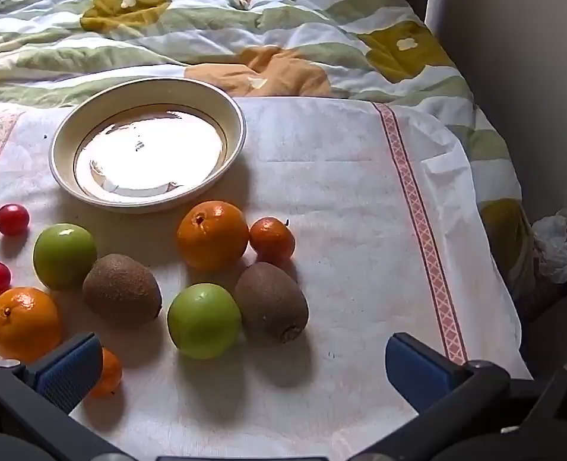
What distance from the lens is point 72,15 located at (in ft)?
3.254

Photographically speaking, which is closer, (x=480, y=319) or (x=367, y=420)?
(x=367, y=420)

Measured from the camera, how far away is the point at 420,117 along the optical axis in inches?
19.81

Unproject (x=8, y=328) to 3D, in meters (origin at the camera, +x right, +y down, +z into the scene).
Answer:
(-0.197, 0.072, 0.269)

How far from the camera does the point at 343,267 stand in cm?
38.1

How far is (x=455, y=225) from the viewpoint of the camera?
0.396m

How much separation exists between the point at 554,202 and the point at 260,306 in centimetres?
83.6

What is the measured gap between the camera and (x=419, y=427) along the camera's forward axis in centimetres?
6.7

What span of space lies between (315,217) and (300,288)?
7.8 centimetres

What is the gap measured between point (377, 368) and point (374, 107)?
0.323 meters

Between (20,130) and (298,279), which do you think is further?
(20,130)

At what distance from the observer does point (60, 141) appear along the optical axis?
42.0 centimetres

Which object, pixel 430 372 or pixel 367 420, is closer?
pixel 430 372

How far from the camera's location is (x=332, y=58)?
87.7cm

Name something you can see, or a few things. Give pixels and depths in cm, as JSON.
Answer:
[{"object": "green apple", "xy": [205, 320], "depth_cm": 29.3}]

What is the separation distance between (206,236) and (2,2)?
1.367 meters

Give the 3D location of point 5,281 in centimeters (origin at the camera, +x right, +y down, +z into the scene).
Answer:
(-24.2, 4.6, 33.2)

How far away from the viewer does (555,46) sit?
0.782 meters
